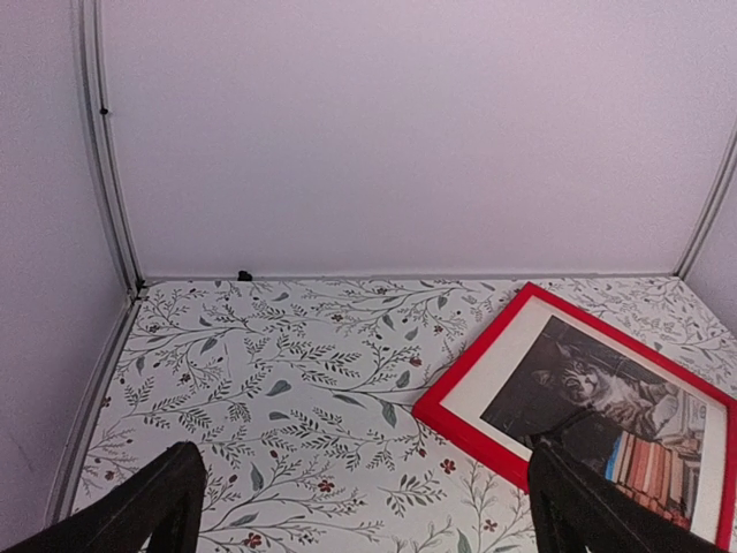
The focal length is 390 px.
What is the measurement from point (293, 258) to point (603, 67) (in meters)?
0.585

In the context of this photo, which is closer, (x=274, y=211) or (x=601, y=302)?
(x=274, y=211)

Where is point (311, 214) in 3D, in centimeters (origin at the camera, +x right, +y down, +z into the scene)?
(-7.9, -8.3, 57.3)

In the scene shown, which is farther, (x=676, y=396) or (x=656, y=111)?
(x=656, y=111)

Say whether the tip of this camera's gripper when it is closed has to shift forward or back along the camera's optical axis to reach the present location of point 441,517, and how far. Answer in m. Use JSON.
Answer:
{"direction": "forward", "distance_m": 0.228}

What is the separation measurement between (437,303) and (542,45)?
1.372ft

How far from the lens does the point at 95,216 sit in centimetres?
47.2

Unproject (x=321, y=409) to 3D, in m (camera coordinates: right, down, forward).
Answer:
(-0.048, 0.155, 0.420)

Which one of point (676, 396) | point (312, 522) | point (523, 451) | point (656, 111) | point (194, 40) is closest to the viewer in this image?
point (312, 522)

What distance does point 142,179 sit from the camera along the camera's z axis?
50.0cm

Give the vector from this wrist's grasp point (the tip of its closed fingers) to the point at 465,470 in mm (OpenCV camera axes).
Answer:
(105, 157, 272)

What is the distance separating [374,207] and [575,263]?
420 millimetres

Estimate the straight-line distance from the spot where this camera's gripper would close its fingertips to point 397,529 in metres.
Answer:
0.290

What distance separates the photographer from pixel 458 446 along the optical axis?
388mm

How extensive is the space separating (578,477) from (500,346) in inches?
18.12

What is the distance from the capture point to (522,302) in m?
0.589

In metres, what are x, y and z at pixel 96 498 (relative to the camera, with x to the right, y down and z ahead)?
(-0.271, 0.229, 0.285)

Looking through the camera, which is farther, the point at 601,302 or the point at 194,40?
the point at 601,302

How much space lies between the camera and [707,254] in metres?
0.688

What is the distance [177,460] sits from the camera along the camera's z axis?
81 mm

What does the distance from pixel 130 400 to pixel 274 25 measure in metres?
0.485

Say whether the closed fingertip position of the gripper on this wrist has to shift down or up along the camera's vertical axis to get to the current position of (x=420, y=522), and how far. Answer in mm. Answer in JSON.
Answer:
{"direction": "down", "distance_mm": 186}

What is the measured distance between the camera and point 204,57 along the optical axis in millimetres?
420

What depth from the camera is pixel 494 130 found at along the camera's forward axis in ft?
1.730

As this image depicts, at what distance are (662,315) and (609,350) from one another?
232mm

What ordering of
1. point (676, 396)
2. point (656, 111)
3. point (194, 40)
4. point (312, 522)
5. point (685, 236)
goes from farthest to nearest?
point (685, 236)
point (656, 111)
point (676, 396)
point (194, 40)
point (312, 522)

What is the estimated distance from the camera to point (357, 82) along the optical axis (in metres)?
0.469
